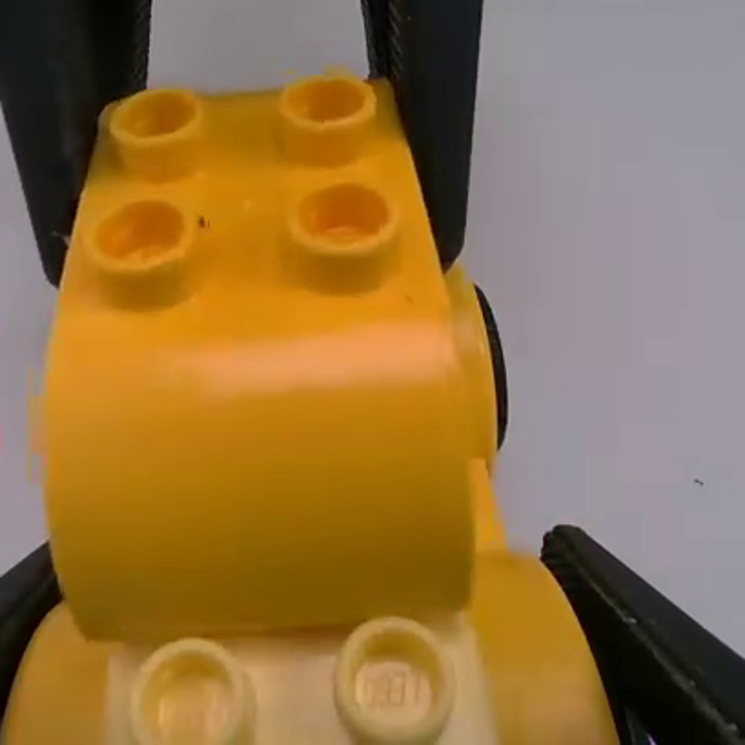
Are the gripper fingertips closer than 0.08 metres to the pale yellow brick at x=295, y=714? Yes
